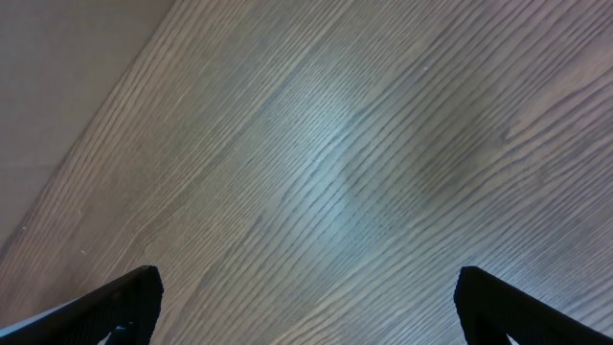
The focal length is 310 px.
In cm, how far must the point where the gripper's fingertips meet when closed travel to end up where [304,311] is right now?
30.4

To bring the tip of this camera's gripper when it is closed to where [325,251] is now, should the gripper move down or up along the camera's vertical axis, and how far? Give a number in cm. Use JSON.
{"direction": "down", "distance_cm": 5.7}

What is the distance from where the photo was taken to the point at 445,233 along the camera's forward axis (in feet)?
1.062

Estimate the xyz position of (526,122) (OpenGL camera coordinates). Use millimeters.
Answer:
(215, 47, -297)

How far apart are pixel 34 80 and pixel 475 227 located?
47.5 centimetres

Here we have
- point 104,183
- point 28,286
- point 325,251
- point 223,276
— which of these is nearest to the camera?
point 325,251

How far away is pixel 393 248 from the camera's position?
1.108 ft

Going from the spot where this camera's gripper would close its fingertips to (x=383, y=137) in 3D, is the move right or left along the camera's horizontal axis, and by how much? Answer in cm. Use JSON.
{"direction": "right", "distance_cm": 8.5}

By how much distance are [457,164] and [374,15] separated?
0.575 ft

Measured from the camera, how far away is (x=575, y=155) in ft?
0.952

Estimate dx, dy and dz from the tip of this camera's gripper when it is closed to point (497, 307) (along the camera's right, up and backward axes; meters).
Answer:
(0.047, 0.002, 0.020)

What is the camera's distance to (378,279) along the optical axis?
34.5 centimetres

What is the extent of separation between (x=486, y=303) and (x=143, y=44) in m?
0.438

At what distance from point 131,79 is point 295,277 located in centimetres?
32.3

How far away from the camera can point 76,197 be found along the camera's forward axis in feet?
1.423

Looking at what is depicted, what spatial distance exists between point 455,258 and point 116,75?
454mm

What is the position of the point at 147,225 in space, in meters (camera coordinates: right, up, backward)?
(-0.208, -0.072, -0.410)

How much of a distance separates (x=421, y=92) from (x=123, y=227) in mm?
412

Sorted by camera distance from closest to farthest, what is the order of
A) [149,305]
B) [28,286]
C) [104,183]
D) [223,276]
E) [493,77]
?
1. [149,305]
2. [493,77]
3. [223,276]
4. [104,183]
5. [28,286]

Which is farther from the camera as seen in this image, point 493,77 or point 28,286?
point 28,286

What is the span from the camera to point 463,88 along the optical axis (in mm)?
307

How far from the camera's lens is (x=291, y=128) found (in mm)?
352

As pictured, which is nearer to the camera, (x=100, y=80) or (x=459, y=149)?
(x=459, y=149)

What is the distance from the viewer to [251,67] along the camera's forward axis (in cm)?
35.6

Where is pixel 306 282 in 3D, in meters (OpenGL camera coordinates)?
(0.004, -0.130, -0.365)

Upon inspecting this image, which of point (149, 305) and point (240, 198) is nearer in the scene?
point (149, 305)

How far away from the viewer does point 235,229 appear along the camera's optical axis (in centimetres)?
38.0
